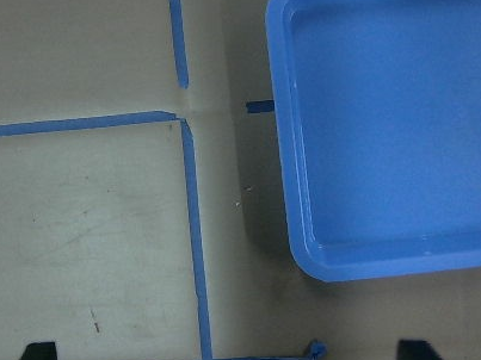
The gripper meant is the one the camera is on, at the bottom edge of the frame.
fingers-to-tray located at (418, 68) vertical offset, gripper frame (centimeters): up: 9.3
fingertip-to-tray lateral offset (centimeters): right: 19.4
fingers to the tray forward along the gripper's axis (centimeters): 34.3
